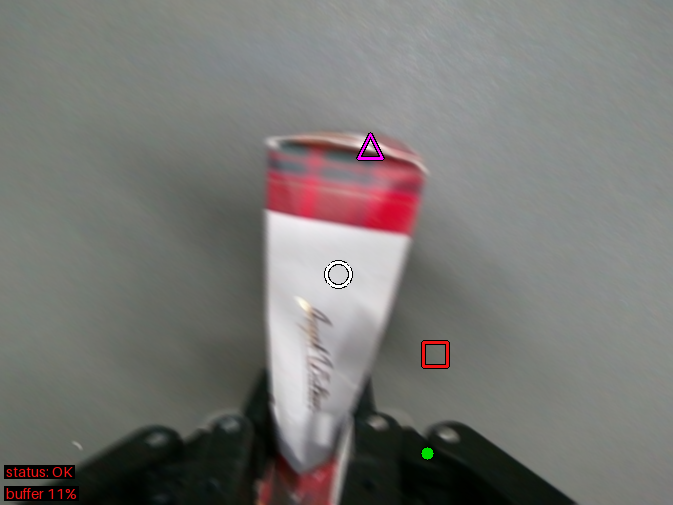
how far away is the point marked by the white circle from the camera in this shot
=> Approximately 0.116 m.
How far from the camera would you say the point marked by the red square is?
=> Approximately 0.237 m.
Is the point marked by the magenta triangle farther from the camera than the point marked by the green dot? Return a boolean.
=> True
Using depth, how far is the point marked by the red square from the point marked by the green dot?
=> Approximately 0.132 m.
